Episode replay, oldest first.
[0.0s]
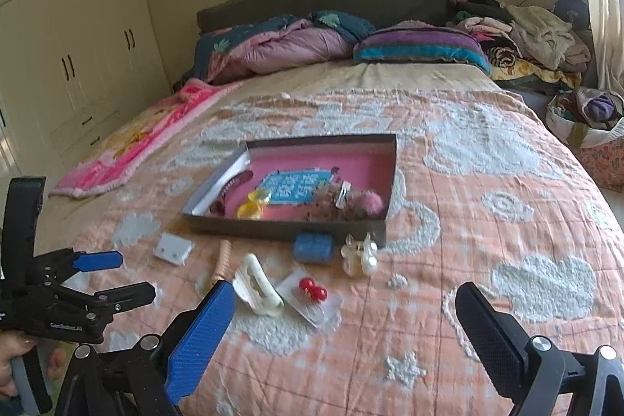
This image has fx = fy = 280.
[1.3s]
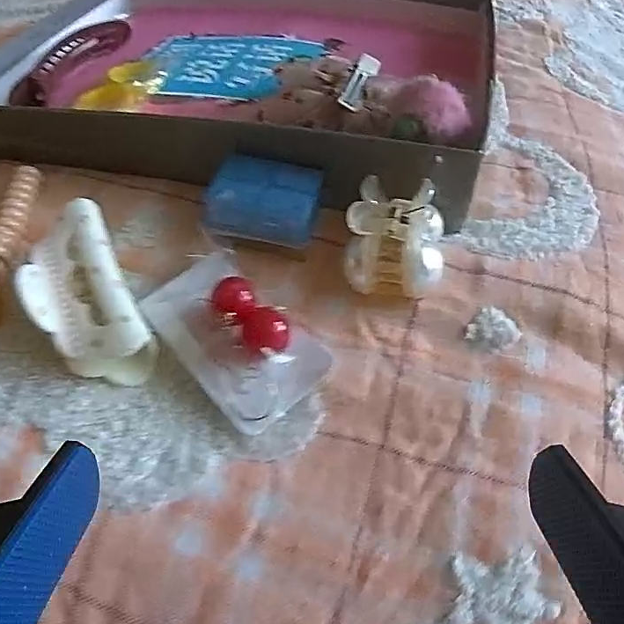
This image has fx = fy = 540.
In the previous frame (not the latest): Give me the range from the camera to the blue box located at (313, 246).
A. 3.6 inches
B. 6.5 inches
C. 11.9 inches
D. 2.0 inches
C
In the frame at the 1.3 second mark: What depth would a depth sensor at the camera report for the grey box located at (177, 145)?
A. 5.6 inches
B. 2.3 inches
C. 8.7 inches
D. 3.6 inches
C
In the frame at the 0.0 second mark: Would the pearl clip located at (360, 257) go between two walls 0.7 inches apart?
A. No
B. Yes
A
